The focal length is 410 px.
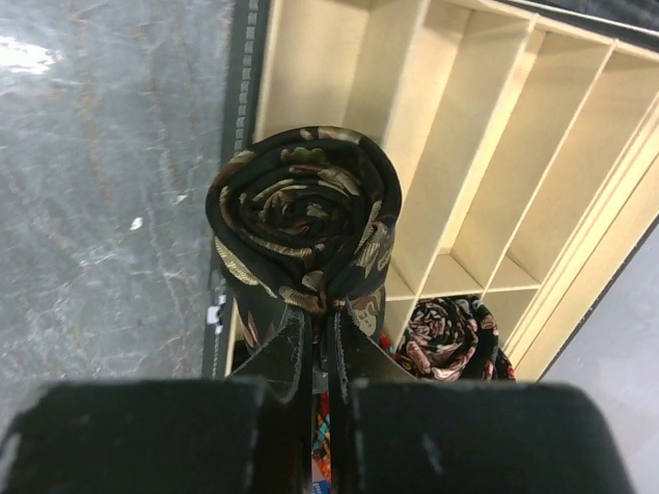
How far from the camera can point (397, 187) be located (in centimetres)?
14.3

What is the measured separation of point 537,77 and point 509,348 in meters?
0.21

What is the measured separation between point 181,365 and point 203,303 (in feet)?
0.19

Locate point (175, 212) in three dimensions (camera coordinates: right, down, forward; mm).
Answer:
(-84, -19, 222)

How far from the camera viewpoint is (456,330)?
0.28 meters

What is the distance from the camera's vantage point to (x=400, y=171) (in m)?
0.26

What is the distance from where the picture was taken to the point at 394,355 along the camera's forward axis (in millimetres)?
279

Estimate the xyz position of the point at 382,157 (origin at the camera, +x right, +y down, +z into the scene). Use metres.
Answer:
(0.020, -0.033, 0.150)

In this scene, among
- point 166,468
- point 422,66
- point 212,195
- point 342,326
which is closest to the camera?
point 166,468

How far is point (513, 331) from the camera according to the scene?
0.33 metres

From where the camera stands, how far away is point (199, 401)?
0.03m

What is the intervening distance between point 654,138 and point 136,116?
300 millimetres

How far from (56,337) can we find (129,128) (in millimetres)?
138

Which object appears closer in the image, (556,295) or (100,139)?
(100,139)

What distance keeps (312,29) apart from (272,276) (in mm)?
126

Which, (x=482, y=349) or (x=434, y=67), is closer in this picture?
(x=434, y=67)

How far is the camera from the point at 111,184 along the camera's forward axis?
20.1cm

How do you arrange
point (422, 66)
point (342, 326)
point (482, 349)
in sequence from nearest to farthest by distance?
1. point (342, 326)
2. point (422, 66)
3. point (482, 349)

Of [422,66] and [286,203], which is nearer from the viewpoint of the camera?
[286,203]

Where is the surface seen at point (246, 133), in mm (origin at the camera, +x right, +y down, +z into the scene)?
(-33, -46, 163)

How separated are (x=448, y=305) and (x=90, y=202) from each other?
0.764 feet

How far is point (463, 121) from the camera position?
0.22 m

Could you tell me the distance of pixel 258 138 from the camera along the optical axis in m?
0.17
